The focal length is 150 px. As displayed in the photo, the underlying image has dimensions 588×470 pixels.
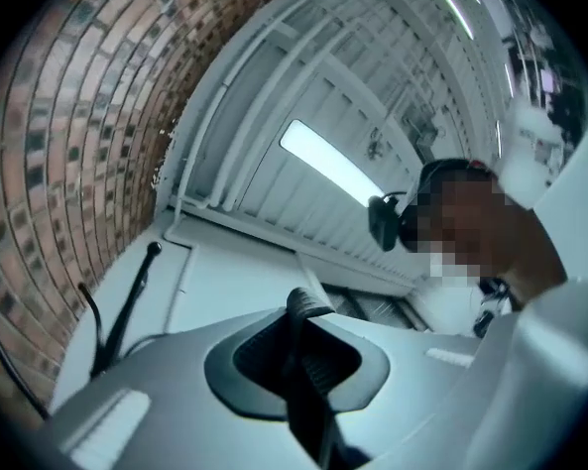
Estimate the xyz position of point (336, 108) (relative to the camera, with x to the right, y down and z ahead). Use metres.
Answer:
(0.414, -1.215, 1.164)

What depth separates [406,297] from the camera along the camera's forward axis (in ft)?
10.757

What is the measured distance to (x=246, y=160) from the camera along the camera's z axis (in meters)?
0.983

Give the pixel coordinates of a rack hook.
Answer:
[121, 313]

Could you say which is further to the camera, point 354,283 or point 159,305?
point 354,283

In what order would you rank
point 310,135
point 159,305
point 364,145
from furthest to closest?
point 364,145, point 310,135, point 159,305

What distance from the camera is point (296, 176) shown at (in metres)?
1.432

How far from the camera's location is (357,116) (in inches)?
48.85

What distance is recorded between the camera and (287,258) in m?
1.475

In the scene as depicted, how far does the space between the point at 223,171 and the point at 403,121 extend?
6.890 feet

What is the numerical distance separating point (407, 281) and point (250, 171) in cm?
414.0

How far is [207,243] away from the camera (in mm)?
1018

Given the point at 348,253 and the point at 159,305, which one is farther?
the point at 348,253

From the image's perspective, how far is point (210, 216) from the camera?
1.182 metres

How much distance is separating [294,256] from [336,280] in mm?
864

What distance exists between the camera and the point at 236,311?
0.697 m

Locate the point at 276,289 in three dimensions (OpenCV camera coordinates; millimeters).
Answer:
(-125, 382, 1014)

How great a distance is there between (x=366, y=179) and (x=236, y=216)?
3.814ft
